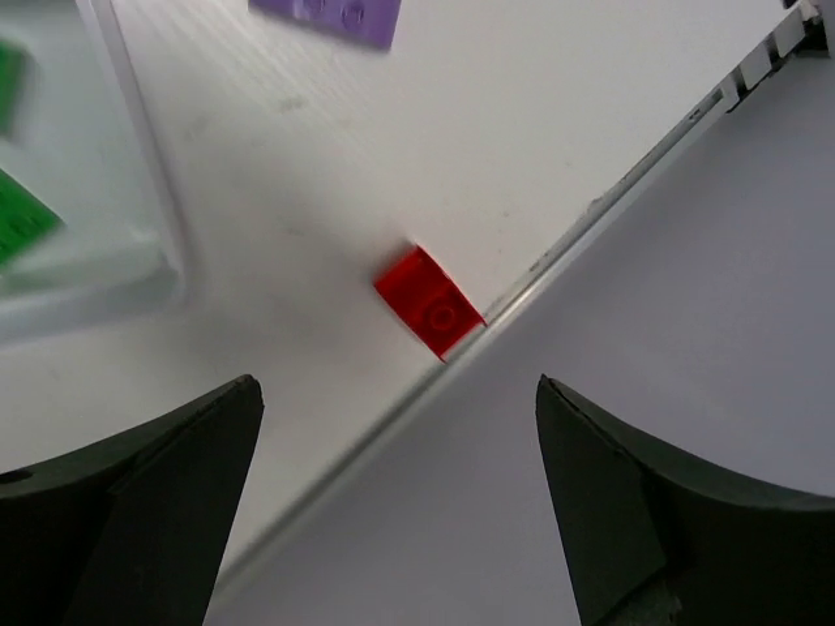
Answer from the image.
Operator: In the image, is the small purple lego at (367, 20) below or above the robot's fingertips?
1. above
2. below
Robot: 1. above
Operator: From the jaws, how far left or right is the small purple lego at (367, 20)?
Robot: Left: 1.7 centimetres.
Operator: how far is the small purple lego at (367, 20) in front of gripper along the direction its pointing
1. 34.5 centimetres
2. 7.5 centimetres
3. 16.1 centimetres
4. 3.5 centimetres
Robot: 3. 16.1 centimetres
